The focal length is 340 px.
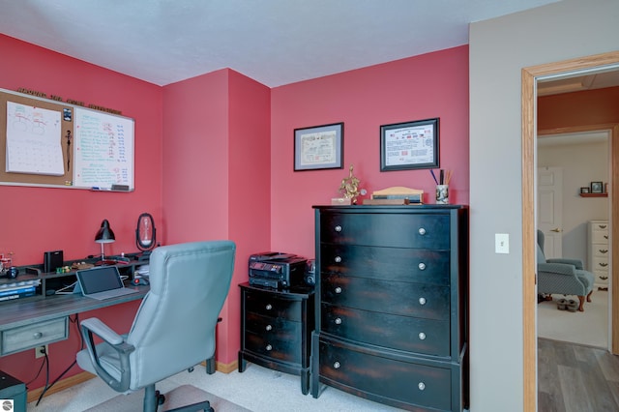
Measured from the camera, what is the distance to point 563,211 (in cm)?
594

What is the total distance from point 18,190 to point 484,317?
327 cm

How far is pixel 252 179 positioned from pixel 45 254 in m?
1.65

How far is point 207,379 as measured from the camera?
8.93ft

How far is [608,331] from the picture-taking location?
3240 millimetres

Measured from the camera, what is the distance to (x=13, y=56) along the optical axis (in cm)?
234

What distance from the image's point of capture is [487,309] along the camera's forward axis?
2117 mm

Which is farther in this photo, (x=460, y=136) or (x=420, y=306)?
(x=460, y=136)

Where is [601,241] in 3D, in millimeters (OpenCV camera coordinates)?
(4762, 577, 5504)

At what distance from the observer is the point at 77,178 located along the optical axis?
2.68 m

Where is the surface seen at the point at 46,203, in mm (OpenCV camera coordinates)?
(-1965, -18, 2521)

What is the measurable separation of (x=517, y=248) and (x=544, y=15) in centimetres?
138

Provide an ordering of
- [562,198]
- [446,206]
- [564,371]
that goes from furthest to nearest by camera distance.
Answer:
1. [562,198]
2. [564,371]
3. [446,206]

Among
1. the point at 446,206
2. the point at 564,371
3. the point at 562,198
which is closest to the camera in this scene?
the point at 446,206

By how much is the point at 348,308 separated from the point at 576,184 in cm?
574

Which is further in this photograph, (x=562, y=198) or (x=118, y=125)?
(x=562, y=198)

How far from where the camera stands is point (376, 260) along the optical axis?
2221mm

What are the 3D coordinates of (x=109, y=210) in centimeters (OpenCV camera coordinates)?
(-173, 4, 291)

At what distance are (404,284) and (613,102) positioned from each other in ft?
9.31

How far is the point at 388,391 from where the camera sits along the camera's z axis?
2160 mm

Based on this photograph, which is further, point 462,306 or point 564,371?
point 564,371

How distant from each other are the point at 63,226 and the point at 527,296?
129 inches

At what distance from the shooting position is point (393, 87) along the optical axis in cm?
276
